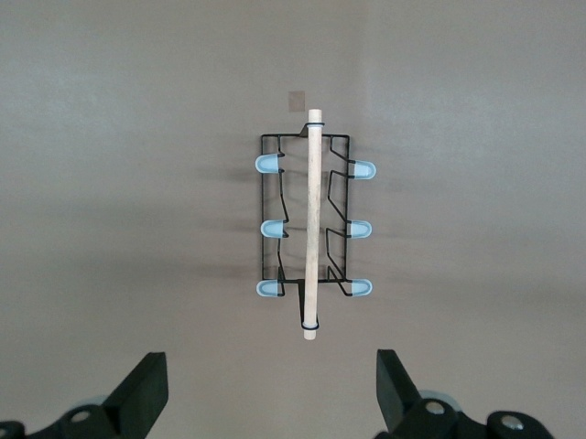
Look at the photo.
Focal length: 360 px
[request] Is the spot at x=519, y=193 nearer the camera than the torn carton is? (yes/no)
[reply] I can't see the torn carton here.
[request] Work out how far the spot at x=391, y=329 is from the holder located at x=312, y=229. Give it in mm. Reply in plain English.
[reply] Best guess: 308 mm.
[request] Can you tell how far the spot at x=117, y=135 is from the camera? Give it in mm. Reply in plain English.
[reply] 520 mm.
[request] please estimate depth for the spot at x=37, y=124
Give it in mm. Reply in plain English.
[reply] Around 514 mm.
